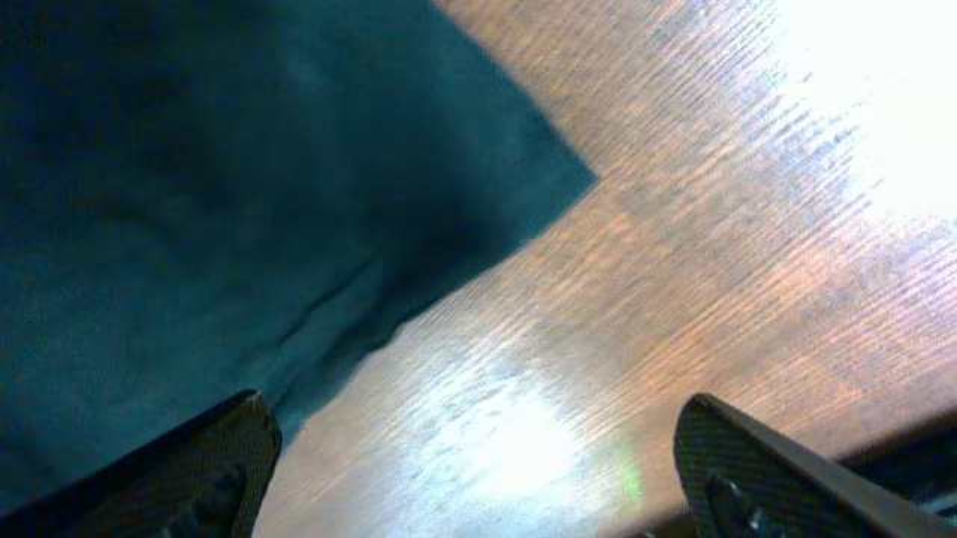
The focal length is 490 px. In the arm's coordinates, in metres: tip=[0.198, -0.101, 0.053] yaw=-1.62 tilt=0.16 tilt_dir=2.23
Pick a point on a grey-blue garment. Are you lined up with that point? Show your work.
Grey-blue garment: at (280, 157)
Spot straight below the gripper: (501, 268)
Gap right in the image ≈ -0.065 m
Gap up in the image ≈ 0.034 m
Image right, in the arm's axes = (cos(yaw), sin(yaw)) = (cos(-1.62), sin(-1.62)) = (-0.049, -0.999)
Image up, in the arm's axes = (-sin(yaw), cos(yaw)) = (0.999, -0.049)
Move = gap right × image right + gap up × image up = -0.065 × (-0.049, -0.999) + 0.034 × (0.999, -0.049) = (0.037, 0.063) m
New position = tip + move = (0.198, -0.101) + (0.037, 0.063) = (0.235, -0.038) m
Distance to move = √(0.037² + 0.063²) = 0.073 m
Lined up (within 0.02 m)? 0.073 ≥ 0.02, so no
